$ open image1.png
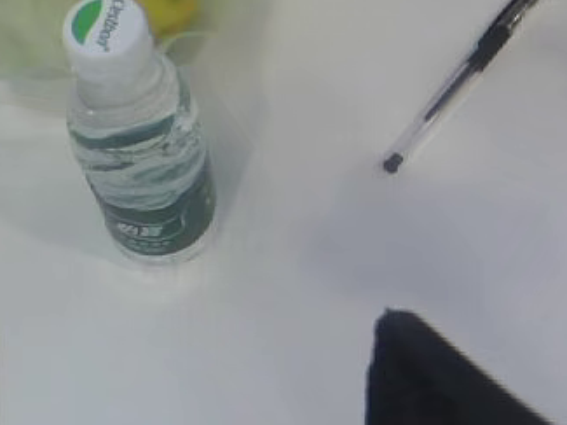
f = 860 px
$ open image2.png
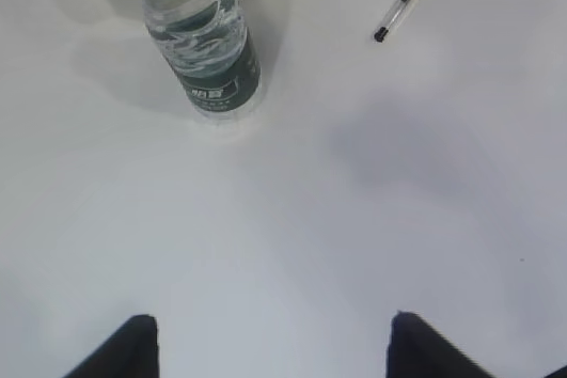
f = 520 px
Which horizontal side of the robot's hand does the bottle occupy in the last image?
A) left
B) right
A) left
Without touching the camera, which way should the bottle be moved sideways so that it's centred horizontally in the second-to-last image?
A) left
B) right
B) right
